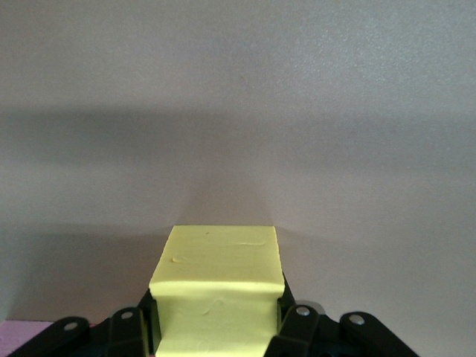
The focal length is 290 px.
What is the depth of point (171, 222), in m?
0.179
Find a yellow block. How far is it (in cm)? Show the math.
Location: (217, 284)
Edges: (151, 291), (282, 291)
Size in pixels = 282 - 151 = 131 px
Actual size ≈ 5.7 cm
Depth = focal length · actual size / size in pixels = 290 · 5.7 / 131 = 12.6 cm
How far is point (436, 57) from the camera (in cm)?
15.0
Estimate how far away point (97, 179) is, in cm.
17.2
